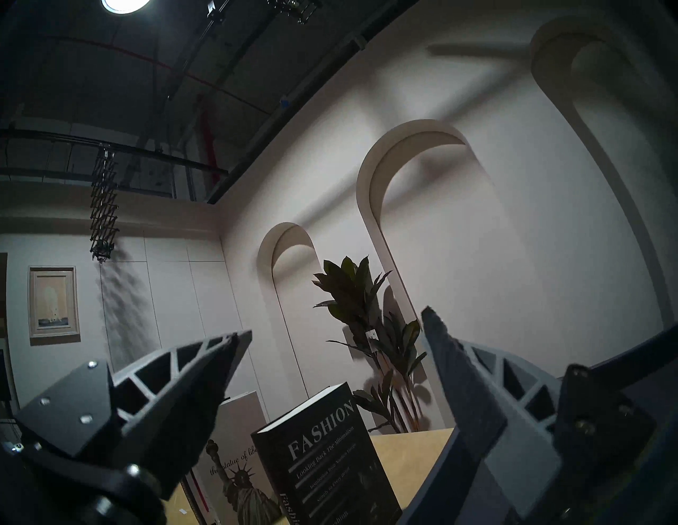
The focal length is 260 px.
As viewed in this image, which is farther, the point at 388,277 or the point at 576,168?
the point at 388,277

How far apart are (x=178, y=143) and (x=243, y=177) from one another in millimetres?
2313

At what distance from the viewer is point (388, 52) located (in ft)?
5.444

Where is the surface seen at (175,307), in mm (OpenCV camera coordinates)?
(-1433, 395, 2197)

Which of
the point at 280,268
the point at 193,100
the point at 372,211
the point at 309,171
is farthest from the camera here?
the point at 193,100

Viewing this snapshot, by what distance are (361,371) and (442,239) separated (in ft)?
3.476

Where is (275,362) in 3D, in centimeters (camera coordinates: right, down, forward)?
(-55.6, 91.5, 233.9)

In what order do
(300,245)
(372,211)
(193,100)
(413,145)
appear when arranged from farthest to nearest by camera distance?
(193,100), (300,245), (372,211), (413,145)

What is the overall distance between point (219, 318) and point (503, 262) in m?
2.428

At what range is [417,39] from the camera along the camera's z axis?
4.988 ft

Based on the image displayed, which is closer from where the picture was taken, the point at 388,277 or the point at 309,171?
the point at 388,277

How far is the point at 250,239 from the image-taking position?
2575 millimetres

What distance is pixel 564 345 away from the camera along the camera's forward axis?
118.0cm

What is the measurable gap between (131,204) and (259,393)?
2.207m

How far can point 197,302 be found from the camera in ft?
7.803

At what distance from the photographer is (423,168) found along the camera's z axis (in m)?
1.717

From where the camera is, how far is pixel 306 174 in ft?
6.962

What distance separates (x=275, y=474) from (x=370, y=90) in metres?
2.134

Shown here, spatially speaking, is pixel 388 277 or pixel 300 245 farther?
pixel 300 245

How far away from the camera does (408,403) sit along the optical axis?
1.561m

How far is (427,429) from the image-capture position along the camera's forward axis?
1483 mm

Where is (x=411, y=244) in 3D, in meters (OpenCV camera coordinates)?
(0.529, -0.134, 1.776)

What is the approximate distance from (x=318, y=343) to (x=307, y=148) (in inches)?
66.47
